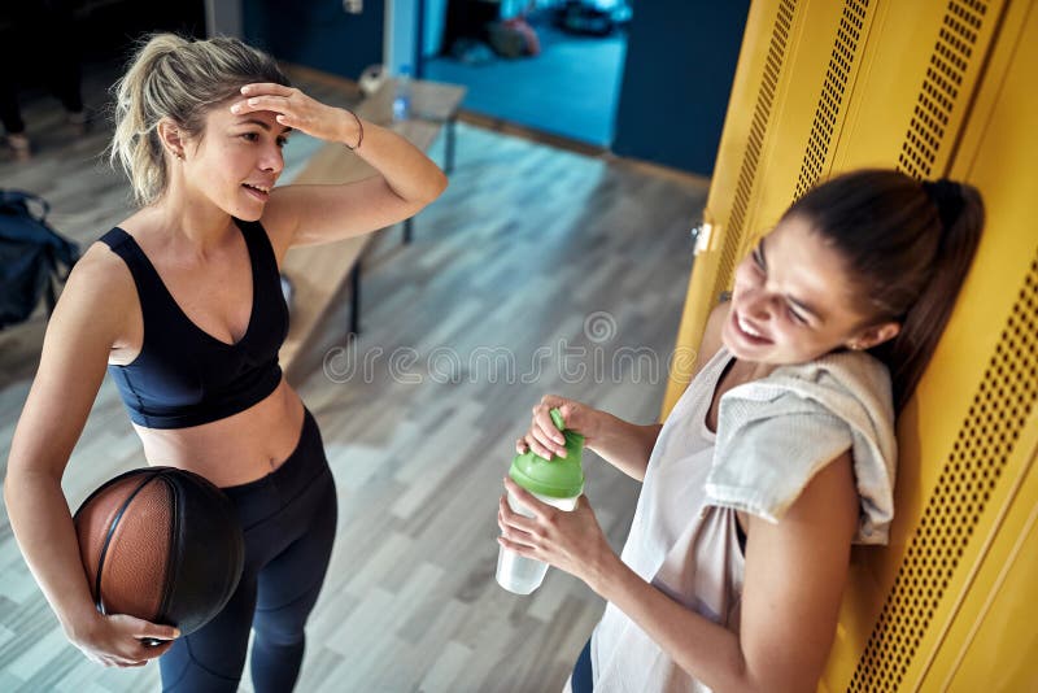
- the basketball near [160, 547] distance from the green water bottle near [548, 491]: 0.5 metres
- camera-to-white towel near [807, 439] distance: 1.5 metres
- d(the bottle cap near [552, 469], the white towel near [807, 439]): 0.4 metres
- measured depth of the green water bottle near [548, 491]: 1.8 metres
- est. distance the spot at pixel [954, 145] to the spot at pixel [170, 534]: 1.1 metres
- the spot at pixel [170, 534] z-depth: 1.9 metres
